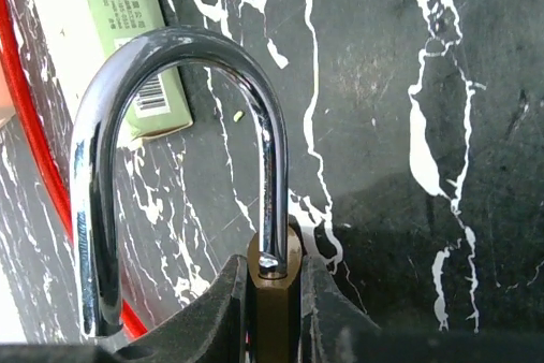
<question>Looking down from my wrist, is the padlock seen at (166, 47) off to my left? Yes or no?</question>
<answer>yes</answer>
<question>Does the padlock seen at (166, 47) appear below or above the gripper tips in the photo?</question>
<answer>above</answer>
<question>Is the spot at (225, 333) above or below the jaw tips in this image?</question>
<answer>below</answer>
